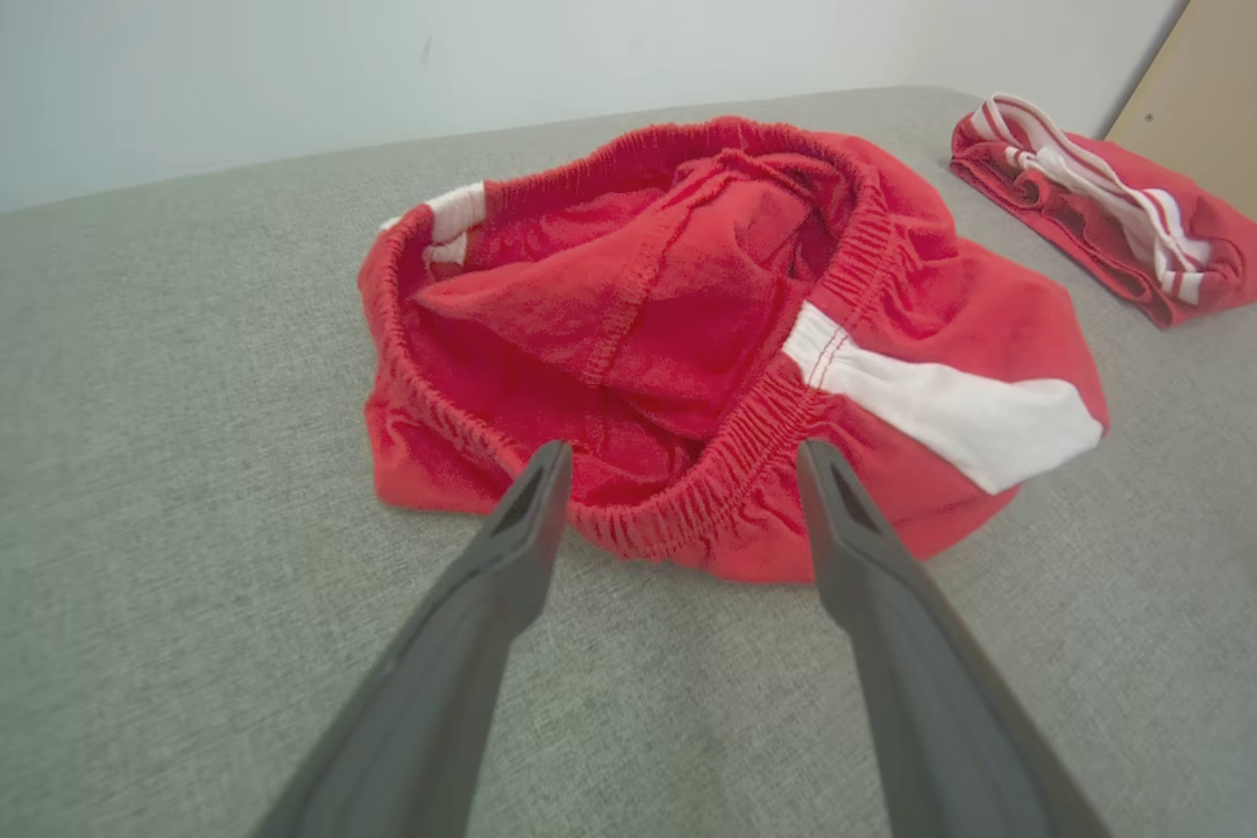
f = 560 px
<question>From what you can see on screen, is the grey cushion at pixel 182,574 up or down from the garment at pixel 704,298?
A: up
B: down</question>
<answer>B</answer>
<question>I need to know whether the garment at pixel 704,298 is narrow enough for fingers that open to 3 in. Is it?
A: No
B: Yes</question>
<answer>A</answer>
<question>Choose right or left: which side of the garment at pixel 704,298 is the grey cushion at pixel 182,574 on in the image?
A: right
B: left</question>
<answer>B</answer>
